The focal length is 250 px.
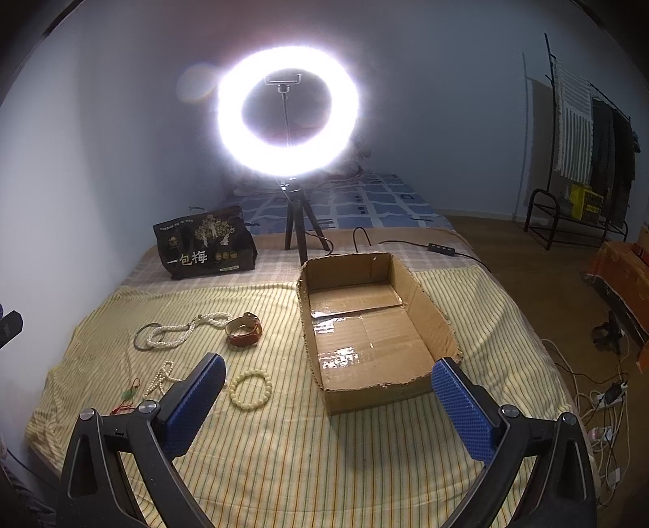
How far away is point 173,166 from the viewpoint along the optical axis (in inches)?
30.05

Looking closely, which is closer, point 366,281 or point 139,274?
point 366,281

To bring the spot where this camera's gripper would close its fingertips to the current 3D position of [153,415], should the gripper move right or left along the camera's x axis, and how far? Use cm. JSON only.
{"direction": "left", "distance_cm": 5.7}

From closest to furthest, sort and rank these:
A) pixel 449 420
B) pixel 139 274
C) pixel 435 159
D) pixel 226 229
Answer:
1. pixel 449 420
2. pixel 226 229
3. pixel 139 274
4. pixel 435 159

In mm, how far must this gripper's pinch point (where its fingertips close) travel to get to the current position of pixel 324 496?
184

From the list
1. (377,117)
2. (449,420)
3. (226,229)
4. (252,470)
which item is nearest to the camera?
(252,470)

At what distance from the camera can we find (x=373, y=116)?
4.560 feet

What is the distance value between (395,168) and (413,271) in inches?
54.36

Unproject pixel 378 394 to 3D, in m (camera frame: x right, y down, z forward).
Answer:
(0.054, 0.116, 0.237)

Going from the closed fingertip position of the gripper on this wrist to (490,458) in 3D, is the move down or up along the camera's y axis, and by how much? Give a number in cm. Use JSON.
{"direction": "down", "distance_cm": 1.8}

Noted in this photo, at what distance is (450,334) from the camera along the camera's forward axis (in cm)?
27.8

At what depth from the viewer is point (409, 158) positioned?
1546 millimetres

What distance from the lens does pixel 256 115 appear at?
1.302 feet

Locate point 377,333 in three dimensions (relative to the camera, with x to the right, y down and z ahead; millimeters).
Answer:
(75, 77, 362)

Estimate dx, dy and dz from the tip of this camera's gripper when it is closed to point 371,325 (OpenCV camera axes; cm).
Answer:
(6.8, 3.0, 24.8)

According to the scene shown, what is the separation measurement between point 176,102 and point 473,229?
6.224 ft

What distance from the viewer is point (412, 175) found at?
1617 mm

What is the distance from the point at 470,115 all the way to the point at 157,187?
1.96 metres

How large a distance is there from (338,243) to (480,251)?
1.09 meters

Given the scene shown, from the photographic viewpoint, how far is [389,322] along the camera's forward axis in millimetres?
380

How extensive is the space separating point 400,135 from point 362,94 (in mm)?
386

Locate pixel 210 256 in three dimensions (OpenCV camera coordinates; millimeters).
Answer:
(-267, -60, 528)

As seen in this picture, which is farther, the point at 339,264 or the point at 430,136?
the point at 430,136

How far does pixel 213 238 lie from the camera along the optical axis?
51.2 cm

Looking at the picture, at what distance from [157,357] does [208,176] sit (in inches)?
39.31

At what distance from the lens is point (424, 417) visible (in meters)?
0.24

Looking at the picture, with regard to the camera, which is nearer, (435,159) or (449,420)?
(449,420)
